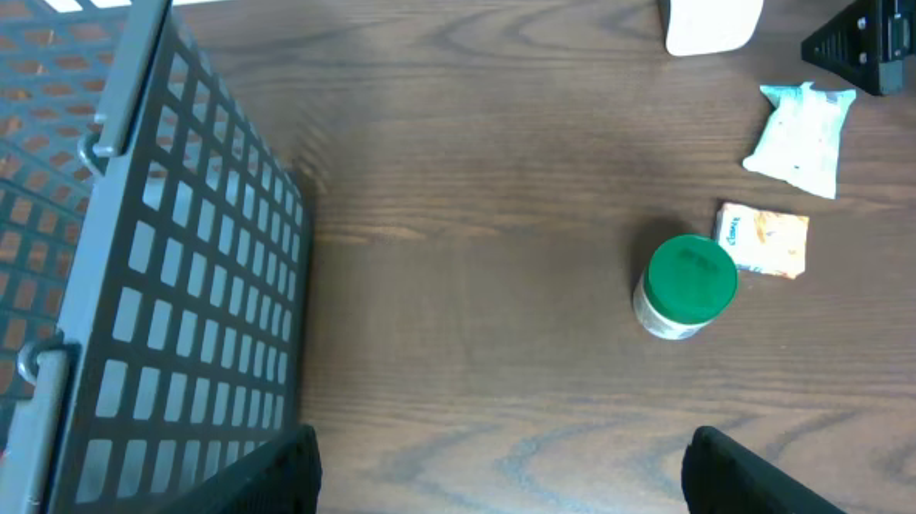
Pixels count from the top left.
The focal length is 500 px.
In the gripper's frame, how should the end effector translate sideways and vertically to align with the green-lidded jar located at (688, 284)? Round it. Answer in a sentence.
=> Aligning the claw with the green-lidded jar located at (688, 284) in gripper coordinates takes 0.14m to the right and 0.09m down.
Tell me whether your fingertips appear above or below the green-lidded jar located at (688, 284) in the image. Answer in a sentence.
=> The fingertips appear below the green-lidded jar located at (688, 284) in the image.
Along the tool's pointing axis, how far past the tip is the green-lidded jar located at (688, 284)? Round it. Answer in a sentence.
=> Along the gripper's pointing direction, the green-lidded jar located at (688, 284) lies ahead of the fingertips by 0.26m.
